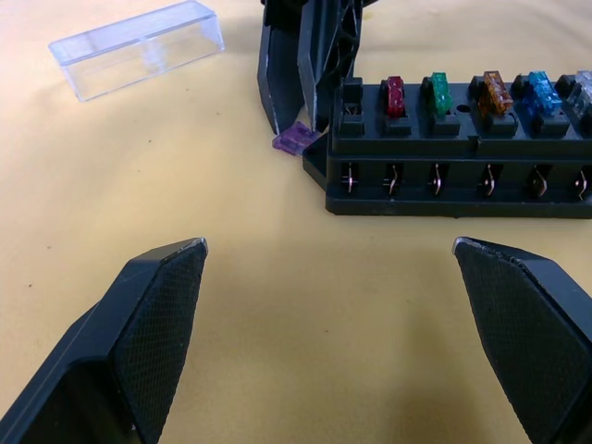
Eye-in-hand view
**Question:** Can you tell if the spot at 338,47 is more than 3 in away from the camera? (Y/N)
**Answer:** Y

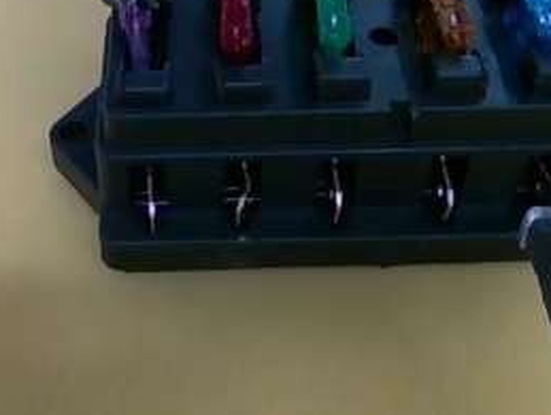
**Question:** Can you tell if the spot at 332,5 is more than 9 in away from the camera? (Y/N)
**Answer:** N

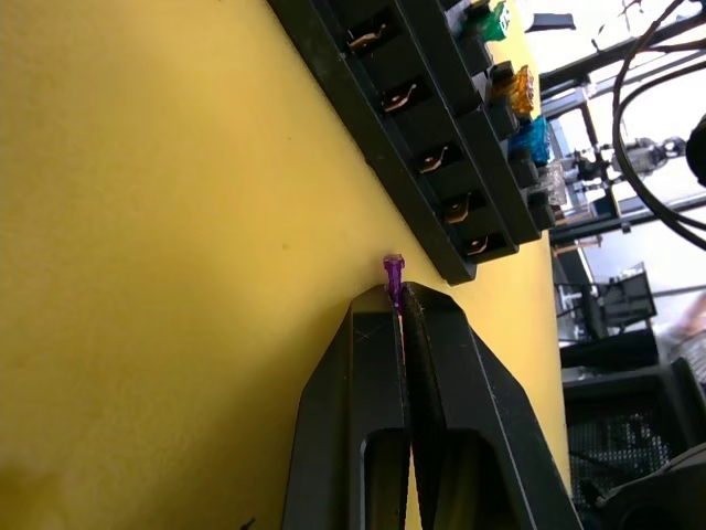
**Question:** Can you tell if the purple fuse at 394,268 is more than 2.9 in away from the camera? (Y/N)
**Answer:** Y

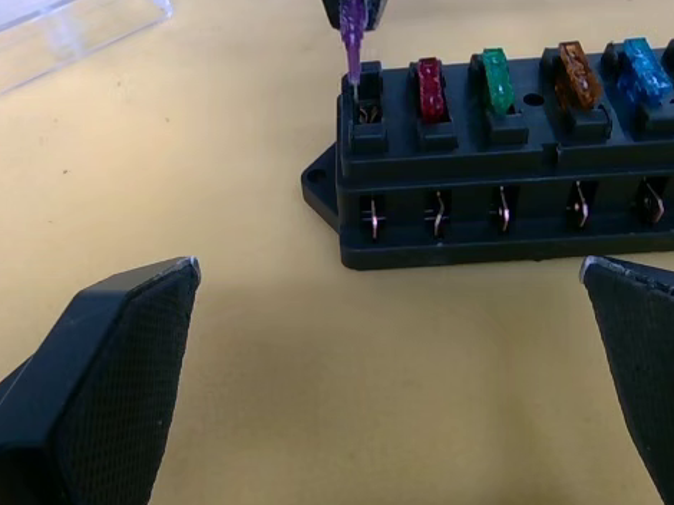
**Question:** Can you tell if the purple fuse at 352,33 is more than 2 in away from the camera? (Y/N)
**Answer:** Y

